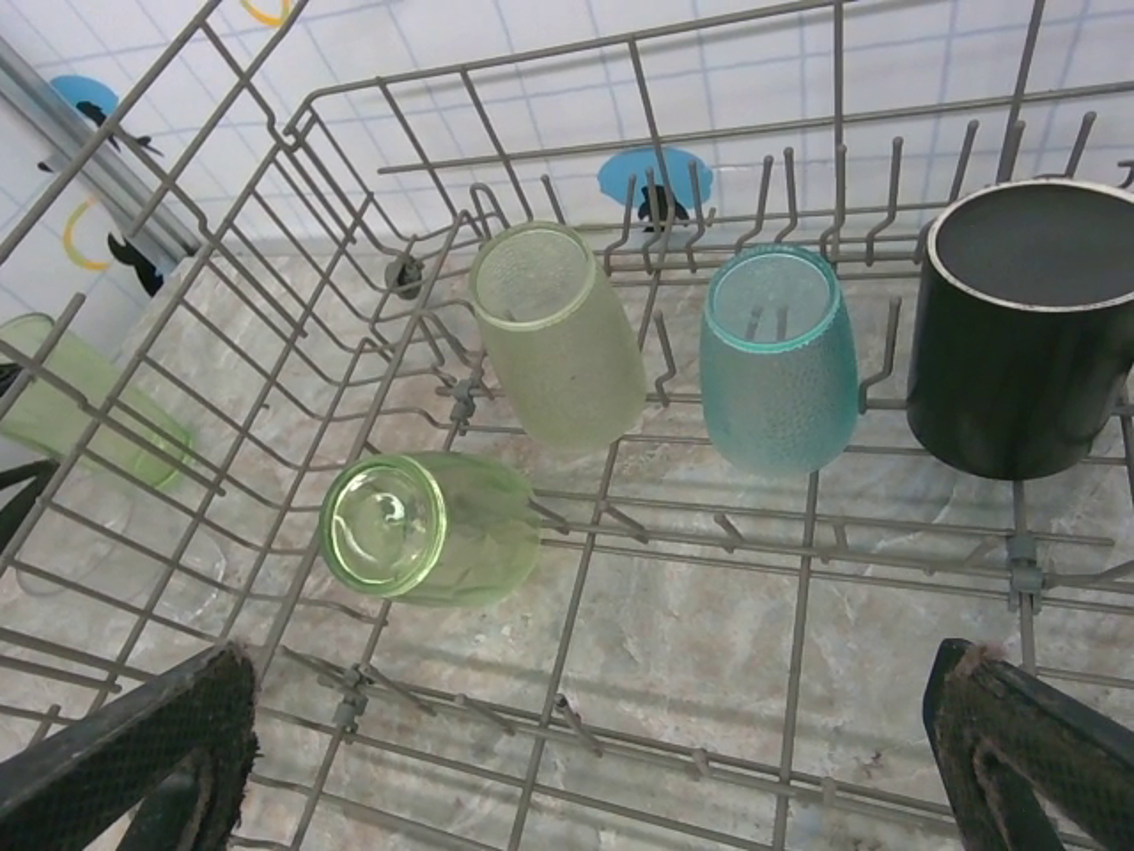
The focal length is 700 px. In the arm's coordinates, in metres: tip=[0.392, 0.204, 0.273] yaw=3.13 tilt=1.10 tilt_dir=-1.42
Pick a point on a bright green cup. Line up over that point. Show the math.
Bright green cup: pixel (427, 525)
Spot straight below the gripper: (770, 842)
Gap right in the image ~ -0.119 m
Gap up in the image ~ 0.114 m
Image right, in the arm's axes = (cos(yaw), sin(yaw)) = (cos(3.13), sin(3.13)) = (-1.000, 0.012)
Image up, in the arm's axes = (-sin(yaw), cos(yaw)) = (-0.012, -1.000)
Move = gap right * image right + gap up * image up = -0.119 * (-1.000, 0.012) + 0.114 * (-0.012, -1.000) = (0.118, -0.115) m
Goal = tip + move = (0.392, 0.204) + (0.118, -0.115) = (0.510, 0.089) m
Length of the move = sqrt(0.118**2 + (-0.115)**2) = 0.165 m
Already lined up (within 0.02 m)? 0.165 >= 0.02, so no
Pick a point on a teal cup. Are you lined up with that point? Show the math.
Teal cup: pixel (778, 364)
Spot straight below the gripper: (770, 842)
Gap right in the image ~ 0.038 m
Gap up in the image ~ 0.155 m
Image right, in the arm's axes = (cos(yaw), sin(yaw)) = (cos(3.13), sin(3.13)) = (-1.000, 0.012)
Image up, in the arm's axes = (-sin(yaw), cos(yaw)) = (-0.012, -1.000)
Move = gap right * image right + gap up * image up = 0.038 * (-1.000, 0.012) + 0.155 * (-0.012, -1.000) = (-0.040, -0.155) m
Goal = tip + move = (0.392, 0.204) + (-0.040, -0.155) = (0.352, 0.049) m
Length of the move = sqrt((-0.040)**2 + (-0.155)**2) = 0.160 m
Lined up (within 0.02 m)? 0.160 >= 0.02, so no
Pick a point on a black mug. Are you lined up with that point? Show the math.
Black mug: pixel (1028, 327)
Spot straight below the gripper: (770, 842)
Gap right in the image ~ 0.125 m
Gap up in the image ~ 0.145 m
Image right, in the arm's axes = (cos(yaw), sin(yaw)) = (cos(3.13), sin(3.13)) = (-1.000, 0.012)
Image up, in the arm's axes = (-sin(yaw), cos(yaw)) = (-0.012, -1.000)
Move = gap right * image right + gap up * image up = 0.125 * (-1.000, 0.012) + 0.145 * (-0.012, -1.000) = (-0.127, -0.143) m
Goal = tip + move = (0.392, 0.204) + (-0.127, -0.143) = (0.265, 0.061) m
Length of the move = sqrt((-0.127)**2 + (-0.143)**2) = 0.191 m
Lined up (within 0.02 m)? 0.191 >= 0.02, so no
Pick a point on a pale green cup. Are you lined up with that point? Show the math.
Pale green cup: pixel (559, 339)
Spot straight below the gripper: (770, 842)
Gap right in the image ~ -0.051 m
Gap up in the image ~ 0.181 m
Image right, in the arm's axes = (cos(yaw), sin(yaw)) = (cos(3.13), sin(3.13)) = (-1.000, 0.012)
Image up, in the arm's axes = (-sin(yaw), cos(yaw)) = (-0.012, -1.000)
Move = gap right * image right + gap up * image up = -0.051 * (-1.000, 0.012) + 0.181 * (-0.012, -1.000) = (0.049, -0.182) m
Goal = tip + move = (0.392, 0.204) + (0.049, -0.182) = (0.441, 0.022) m
Length of the move = sqrt(0.049**2 + (-0.182)**2) = 0.188 m
Lined up (within 0.02 m)? 0.188 >= 0.02, so no
